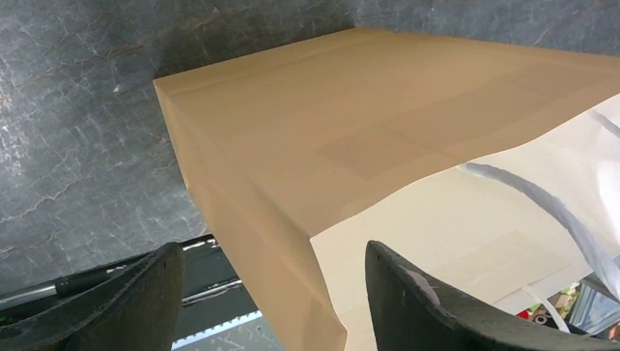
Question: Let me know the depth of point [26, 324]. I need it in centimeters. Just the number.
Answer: 7.4

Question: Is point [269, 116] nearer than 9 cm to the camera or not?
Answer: No

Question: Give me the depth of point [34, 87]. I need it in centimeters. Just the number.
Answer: 30.6

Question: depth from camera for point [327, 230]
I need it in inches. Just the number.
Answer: 5.8

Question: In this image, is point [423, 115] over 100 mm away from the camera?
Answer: Yes

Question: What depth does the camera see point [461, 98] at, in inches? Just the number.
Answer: 8.2

